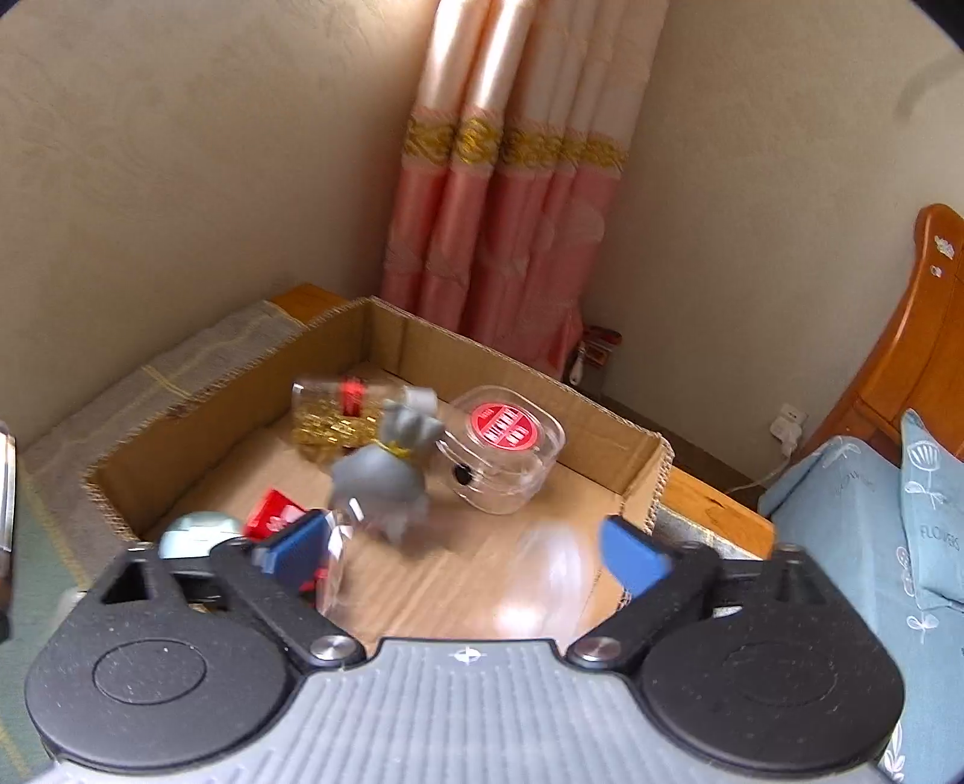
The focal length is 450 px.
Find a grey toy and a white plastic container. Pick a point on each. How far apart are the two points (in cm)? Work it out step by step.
Grey toy: at (383, 474), depth ≈ 23.6 cm
White plastic container: at (500, 445), depth ≈ 27.7 cm
Offset across the image ≈ 6.6 cm
Depth offset = 27.7 - 23.6 = 4.1 cm
Total distance = √(offset across the image² + depth offset²) = √(6.6² + 4.1²) = 7.8 cm
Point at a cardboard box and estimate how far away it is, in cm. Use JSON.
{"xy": [222, 447], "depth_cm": 25.8}
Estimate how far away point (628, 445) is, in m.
0.30
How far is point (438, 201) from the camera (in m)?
0.48
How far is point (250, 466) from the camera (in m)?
0.26
